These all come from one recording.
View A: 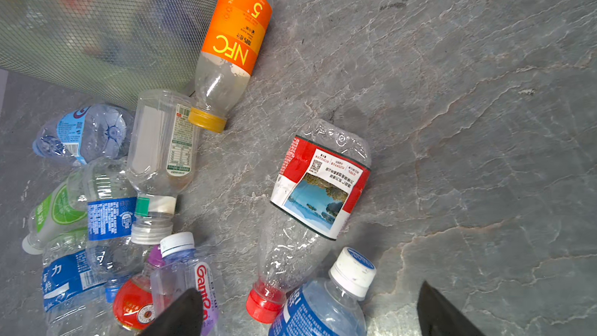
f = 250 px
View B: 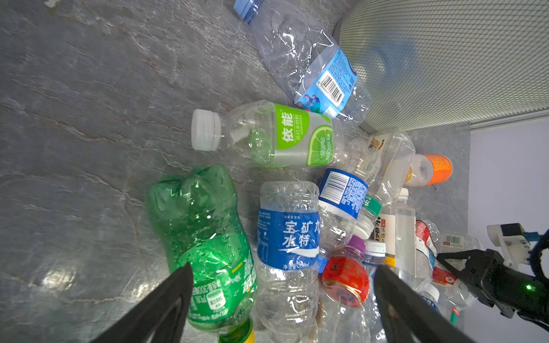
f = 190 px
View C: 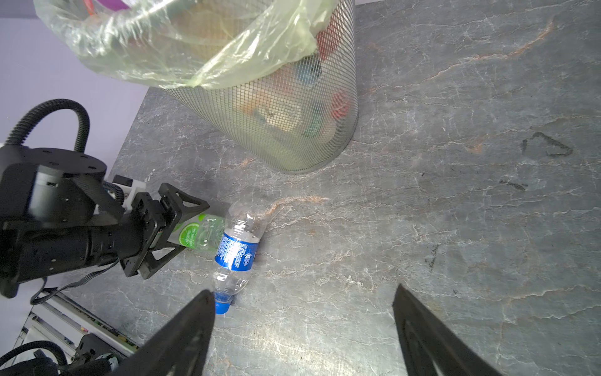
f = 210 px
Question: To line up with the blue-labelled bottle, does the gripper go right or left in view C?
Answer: Left.

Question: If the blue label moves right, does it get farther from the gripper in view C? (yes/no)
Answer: No.

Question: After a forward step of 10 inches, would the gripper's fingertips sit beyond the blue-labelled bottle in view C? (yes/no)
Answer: Yes.

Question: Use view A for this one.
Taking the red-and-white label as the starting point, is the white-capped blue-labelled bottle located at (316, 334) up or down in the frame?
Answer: Down.

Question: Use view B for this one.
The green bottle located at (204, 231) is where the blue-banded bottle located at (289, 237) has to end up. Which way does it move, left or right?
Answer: Left.

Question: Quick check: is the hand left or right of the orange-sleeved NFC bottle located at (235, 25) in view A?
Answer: Right.

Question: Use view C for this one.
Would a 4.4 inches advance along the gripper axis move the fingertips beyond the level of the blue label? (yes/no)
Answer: No.

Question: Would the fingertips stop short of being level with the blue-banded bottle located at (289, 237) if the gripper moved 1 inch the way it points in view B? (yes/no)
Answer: Yes.

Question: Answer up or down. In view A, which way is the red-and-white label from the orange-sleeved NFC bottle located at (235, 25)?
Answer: Down.

